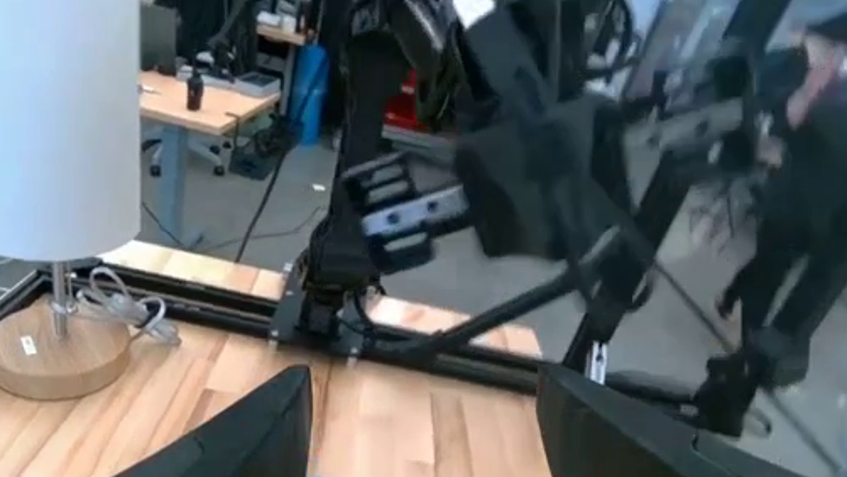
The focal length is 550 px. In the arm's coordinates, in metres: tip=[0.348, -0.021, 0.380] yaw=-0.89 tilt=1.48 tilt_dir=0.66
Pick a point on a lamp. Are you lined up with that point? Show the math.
Lamp: at (31, 48)
Where the gripper would land if lowered vertically: below the picture
Offset right in the picture ≈ -0.279 m
Offset up in the picture ≈ 0.352 m
Picture right, in the arm's axes = (cos(yaw), sin(yaw)) = (cos(-0.89), sin(-0.89)) = (0.629, -0.777)
Picture up, in the arm's axes = (-sin(yaw), cos(yaw)) = (0.777, 0.629)
Move = offset right * picture right + offset up * picture up = -0.279 * (0.629, -0.777) + 0.352 * (0.777, 0.629) = (0.098, 0.438) m
New position = tip + move = (0.348, -0.021) + (0.098, 0.438) = (0.446, 0.417) m
Distance to move = sqrt(0.098^2 + 0.438^2) = 0.449 m
Lined up (within 0.02 m)? 0.449 >= 0.02, so no
